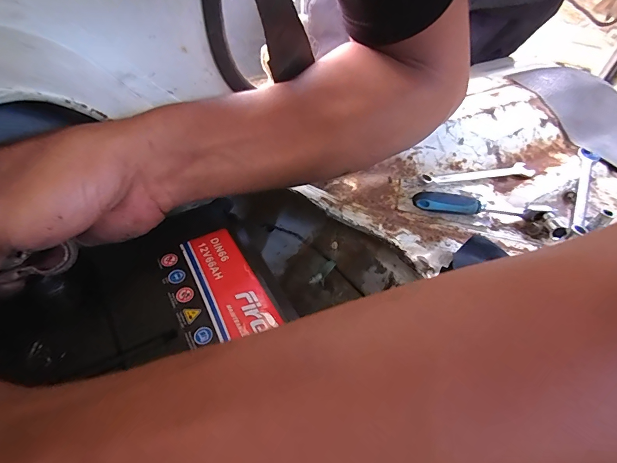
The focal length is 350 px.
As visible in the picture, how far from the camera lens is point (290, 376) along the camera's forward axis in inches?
3.93

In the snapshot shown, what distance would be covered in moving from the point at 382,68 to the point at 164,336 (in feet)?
0.815

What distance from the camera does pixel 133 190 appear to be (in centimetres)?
19.0

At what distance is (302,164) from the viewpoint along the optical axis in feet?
0.809

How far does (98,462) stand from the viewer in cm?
9.2

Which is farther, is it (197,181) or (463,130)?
(463,130)

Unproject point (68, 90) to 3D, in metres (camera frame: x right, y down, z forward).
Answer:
(-0.136, -0.080, 0.199)

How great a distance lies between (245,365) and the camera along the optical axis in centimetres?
10.9

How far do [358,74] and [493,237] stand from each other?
0.193 metres

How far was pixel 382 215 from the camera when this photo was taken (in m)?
0.334

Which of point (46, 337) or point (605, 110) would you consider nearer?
point (46, 337)

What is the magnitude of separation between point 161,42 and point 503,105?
0.383 m

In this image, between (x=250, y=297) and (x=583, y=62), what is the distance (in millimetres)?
1078

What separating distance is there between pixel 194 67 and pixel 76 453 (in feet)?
0.841

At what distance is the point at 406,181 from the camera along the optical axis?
1.230 feet

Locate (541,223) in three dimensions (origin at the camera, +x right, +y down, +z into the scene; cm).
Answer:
(21.8, -0.7, 32.9)

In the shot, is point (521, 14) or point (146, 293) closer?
point (146, 293)

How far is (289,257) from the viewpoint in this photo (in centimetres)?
38.8

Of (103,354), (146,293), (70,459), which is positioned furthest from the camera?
(146,293)

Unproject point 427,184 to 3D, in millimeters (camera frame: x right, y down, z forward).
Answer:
(124, -49, 366)

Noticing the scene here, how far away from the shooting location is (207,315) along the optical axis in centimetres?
20.8

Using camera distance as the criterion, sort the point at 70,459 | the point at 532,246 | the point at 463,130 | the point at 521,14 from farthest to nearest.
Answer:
the point at 521,14, the point at 463,130, the point at 532,246, the point at 70,459

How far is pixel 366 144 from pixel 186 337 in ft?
0.607
